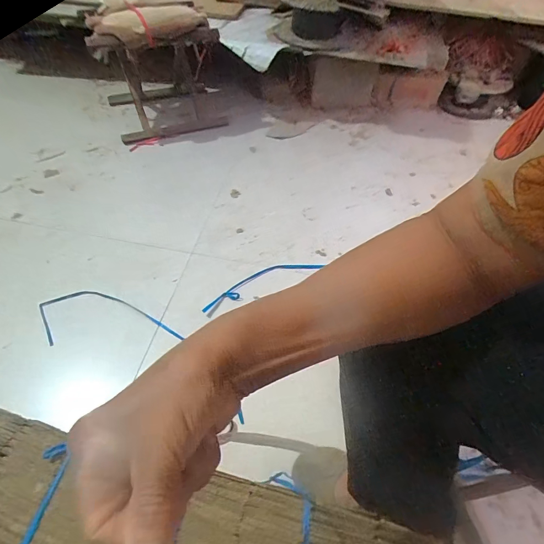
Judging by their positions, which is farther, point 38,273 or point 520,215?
point 38,273

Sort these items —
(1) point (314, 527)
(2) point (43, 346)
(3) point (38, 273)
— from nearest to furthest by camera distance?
(1) point (314, 527) < (2) point (43, 346) < (3) point (38, 273)

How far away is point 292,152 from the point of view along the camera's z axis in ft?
3.700

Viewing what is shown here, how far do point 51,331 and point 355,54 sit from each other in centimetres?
119.1

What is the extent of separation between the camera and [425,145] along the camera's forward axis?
1183 mm

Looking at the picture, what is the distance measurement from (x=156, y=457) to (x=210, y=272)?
654mm

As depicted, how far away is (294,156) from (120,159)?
0.545 metres

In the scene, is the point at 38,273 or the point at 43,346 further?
the point at 38,273

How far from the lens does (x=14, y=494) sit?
0.426 meters

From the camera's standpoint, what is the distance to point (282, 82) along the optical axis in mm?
1135

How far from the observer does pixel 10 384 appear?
0.665m

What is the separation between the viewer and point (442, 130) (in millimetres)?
1240

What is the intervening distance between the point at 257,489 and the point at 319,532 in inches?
3.45

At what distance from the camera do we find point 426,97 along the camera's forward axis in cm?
129.3

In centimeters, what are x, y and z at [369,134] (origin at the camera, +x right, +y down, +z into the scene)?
(34.5, -48.6, 121.9)

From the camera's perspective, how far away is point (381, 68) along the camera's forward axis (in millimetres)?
1247

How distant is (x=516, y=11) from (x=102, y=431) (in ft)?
5.479

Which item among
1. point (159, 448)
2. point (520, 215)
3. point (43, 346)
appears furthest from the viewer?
point (43, 346)

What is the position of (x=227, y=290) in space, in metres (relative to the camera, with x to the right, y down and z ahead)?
(-0.101, 0.042, 0.774)

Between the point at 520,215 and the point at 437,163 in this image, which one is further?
the point at 437,163

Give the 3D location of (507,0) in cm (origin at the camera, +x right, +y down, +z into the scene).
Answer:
(80.5, -92.8, 117.7)

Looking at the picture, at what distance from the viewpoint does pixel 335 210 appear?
3.100 feet

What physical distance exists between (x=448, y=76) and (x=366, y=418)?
1302 mm
